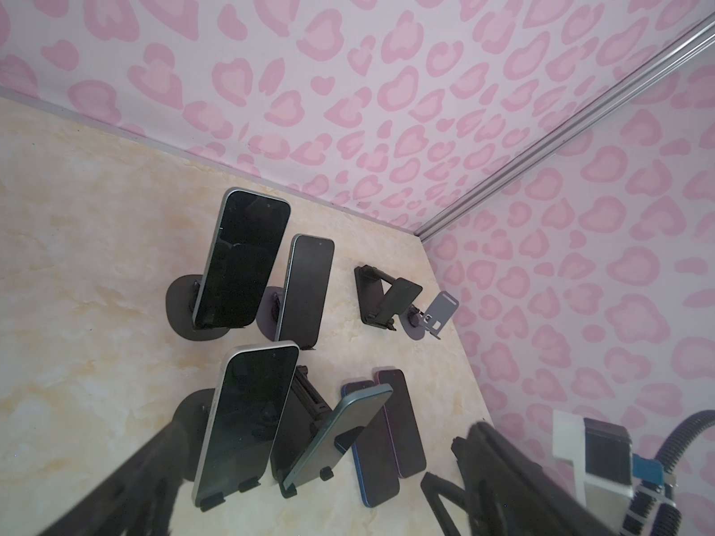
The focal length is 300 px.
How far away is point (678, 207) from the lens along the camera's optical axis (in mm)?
608

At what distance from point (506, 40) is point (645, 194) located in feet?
1.302

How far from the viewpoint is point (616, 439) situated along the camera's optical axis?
0.767 ft

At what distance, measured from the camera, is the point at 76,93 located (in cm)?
35.2

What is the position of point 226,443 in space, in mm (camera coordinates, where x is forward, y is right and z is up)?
(242, -111, -139)

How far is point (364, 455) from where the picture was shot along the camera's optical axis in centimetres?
42.1

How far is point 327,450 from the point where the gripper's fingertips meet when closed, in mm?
254

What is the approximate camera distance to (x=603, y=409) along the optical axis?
2.137 ft

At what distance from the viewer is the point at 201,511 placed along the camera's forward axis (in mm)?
245

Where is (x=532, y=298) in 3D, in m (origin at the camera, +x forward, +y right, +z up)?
(0.750, 0.401, -0.067)

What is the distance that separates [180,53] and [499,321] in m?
0.814

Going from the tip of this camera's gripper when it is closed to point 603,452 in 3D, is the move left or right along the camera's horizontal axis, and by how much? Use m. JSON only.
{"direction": "right", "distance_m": 0.185}

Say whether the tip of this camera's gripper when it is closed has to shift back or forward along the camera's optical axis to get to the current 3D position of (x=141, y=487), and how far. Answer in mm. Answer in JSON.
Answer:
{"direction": "back", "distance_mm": 28}

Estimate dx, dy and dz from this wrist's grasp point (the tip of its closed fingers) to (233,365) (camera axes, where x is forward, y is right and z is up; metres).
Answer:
(0.127, -0.084, -0.019)

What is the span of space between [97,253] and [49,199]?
0.073 m

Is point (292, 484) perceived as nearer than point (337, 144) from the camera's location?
Yes

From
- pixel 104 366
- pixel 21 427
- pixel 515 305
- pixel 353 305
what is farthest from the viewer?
pixel 515 305

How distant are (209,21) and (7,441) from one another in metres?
0.439

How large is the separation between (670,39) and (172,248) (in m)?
0.909

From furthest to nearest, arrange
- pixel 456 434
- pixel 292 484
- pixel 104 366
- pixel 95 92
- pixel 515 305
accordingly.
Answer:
pixel 515 305, pixel 456 434, pixel 95 92, pixel 292 484, pixel 104 366

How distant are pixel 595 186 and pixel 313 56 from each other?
63.0 centimetres

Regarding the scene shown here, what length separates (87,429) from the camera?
23.8 cm

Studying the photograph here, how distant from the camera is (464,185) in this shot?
80.5 cm

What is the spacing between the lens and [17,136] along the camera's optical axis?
0.960ft

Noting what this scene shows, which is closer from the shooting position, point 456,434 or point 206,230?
point 206,230

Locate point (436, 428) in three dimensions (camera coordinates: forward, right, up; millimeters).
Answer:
(569, 141, -275)

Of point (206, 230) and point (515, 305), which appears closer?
point (206, 230)
